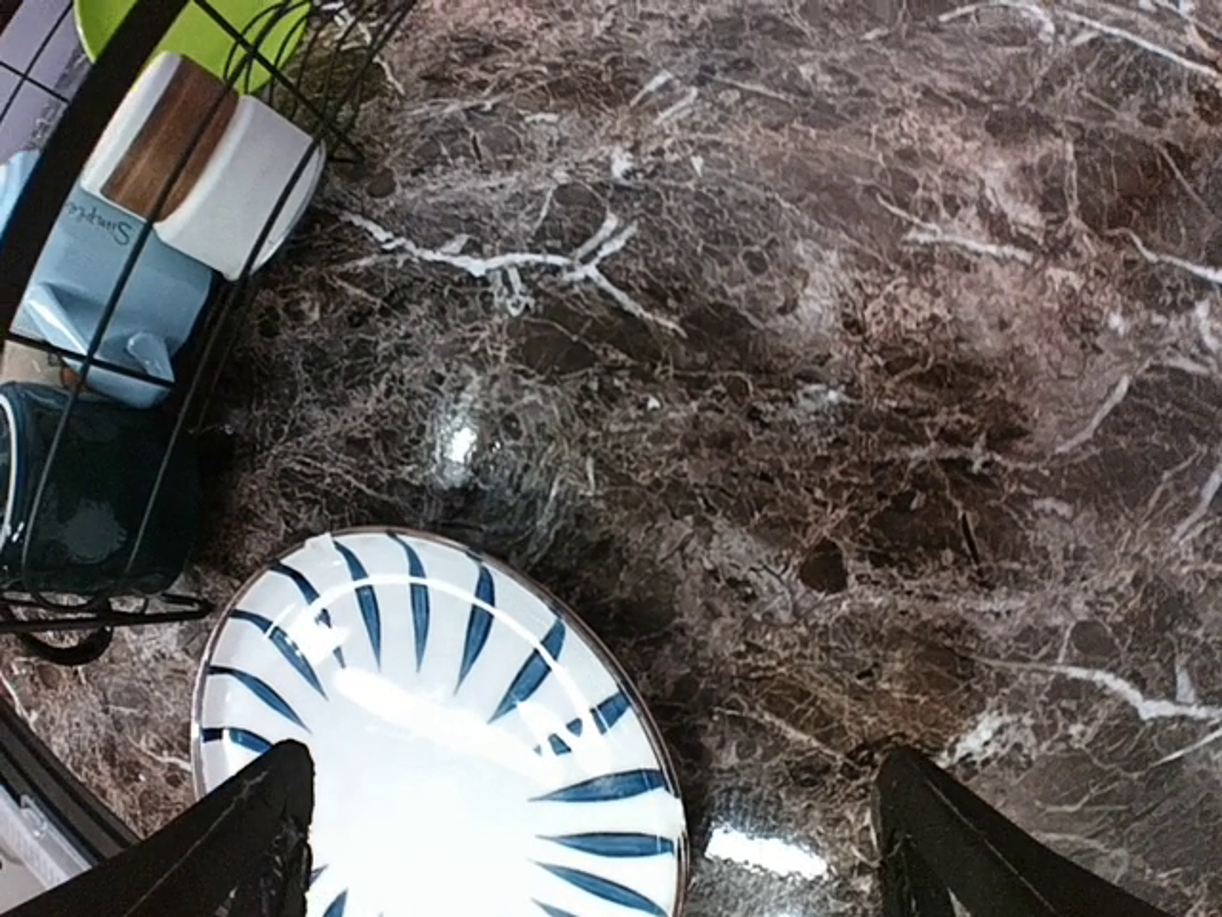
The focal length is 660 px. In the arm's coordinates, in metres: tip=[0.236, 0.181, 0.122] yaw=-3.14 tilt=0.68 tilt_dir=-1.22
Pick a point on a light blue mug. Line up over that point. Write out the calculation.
Light blue mug: at (90, 243)
Where the gripper would land: (692, 682)
Error right in the picture: about -0.220 m
Error up in the picture: about 0.159 m
Picture right, in the arm's axes = (cos(yaw), sin(yaw)) = (cos(-3.14), sin(-3.14)) = (-1.000, -0.002)
Picture up, in the arm's axes = (-sin(yaw), cos(yaw)) = (0.002, -1.000)
Move = error right * picture right + error up * picture up = -0.220 * (-1.000, -0.002) + 0.159 * (0.002, -1.000) = (0.220, -0.159) m
Goal = tip + move = (0.236, 0.181) + (0.220, -0.159) = (0.456, 0.022) m
Length of the move = sqrt(0.220^2 + (-0.159)^2) = 0.271 m
Lined up before moving (within 0.02 m)? 0.271 >= 0.02, so no
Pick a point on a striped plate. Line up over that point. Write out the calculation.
Striped plate: at (499, 778)
Where the gripper would land: (692, 682)
Error right in the picture: about -0.059 m
Error up in the picture: about -0.031 m
Picture right, in the arm's axes = (cos(yaw), sin(yaw)) = (cos(-3.14), sin(-3.14)) = (-1.000, -0.002)
Picture up, in the arm's axes = (-sin(yaw), cos(yaw)) = (0.002, -1.000)
Move = error right * picture right + error up * picture up = -0.059 * (-1.000, -0.002) + (-0.031) * (0.002, -1.000) = (0.059, 0.031) m
Goal = tip + move = (0.236, 0.181) + (0.059, 0.031) = (0.295, 0.212) m
Length of the move = sqrt(0.059^2 + 0.031^2) = 0.067 m
Lined up before moving (within 0.02 m)? 0.067 >= 0.02, so no
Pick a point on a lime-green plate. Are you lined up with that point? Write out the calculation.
Lime-green plate: at (188, 37)
Where the gripper would land: (692, 682)
Error right in the picture: about -0.257 m
Error up in the picture: about 0.325 m
Picture right, in the arm's axes = (cos(yaw), sin(yaw)) = (cos(-3.14), sin(-3.14)) = (-1.000, -0.002)
Picture up, in the arm's axes = (-sin(yaw), cos(yaw)) = (0.002, -1.000)
Move = error right * picture right + error up * picture up = -0.257 * (-1.000, -0.002) + 0.325 * (0.002, -1.000) = (0.258, -0.324) m
Goal = tip + move = (0.236, 0.181) + (0.258, -0.324) = (0.494, -0.143) m
Length of the move = sqrt(0.258^2 + (-0.324)^2) = 0.414 m
Lined up (within 0.02 m)? 0.414 >= 0.02, so no
